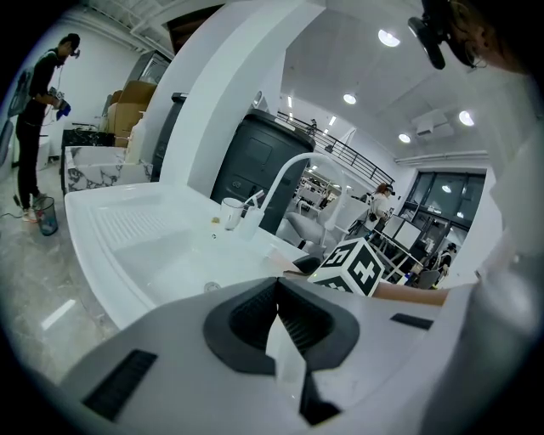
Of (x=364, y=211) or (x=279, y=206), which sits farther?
(x=364, y=211)

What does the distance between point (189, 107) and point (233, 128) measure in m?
0.26

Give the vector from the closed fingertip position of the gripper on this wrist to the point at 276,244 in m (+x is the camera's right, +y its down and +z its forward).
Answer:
(0.003, 0.056, 0.367)

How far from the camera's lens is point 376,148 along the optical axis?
4.63 m

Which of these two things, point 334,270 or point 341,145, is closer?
point 334,270

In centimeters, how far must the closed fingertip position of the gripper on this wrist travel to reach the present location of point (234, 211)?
32.7

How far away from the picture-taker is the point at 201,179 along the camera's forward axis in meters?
0.62

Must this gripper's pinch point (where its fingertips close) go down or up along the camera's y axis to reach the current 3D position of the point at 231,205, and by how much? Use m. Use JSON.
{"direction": "up", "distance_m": 0.087}

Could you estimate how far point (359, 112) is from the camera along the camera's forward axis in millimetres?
3702

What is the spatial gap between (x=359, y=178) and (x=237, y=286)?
269.29 inches

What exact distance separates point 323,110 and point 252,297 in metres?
6.83

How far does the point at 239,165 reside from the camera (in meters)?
0.77

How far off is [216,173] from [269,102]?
8.027 ft

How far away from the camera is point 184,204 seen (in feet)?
1.45

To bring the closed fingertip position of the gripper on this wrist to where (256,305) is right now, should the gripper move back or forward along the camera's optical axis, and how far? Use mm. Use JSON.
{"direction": "back", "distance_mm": 36}

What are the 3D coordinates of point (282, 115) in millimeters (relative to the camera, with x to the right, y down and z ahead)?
(392, -4498, 4881)

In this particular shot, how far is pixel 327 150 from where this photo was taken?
5.27m

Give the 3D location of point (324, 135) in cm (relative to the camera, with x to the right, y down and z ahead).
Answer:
(232.9, -370.2, 515.4)

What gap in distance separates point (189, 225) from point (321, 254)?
44.8 centimetres

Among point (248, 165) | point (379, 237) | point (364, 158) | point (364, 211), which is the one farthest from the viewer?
point (364, 158)

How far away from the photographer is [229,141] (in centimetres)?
65.8

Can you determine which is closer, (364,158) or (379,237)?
(379,237)

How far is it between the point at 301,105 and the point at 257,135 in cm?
597.5

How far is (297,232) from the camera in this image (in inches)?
41.60

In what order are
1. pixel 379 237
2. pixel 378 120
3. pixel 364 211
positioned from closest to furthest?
1. pixel 364 211
2. pixel 379 237
3. pixel 378 120

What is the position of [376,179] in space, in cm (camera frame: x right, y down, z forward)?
(504.1, -175.1, 517.4)

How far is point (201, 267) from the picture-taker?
404 millimetres
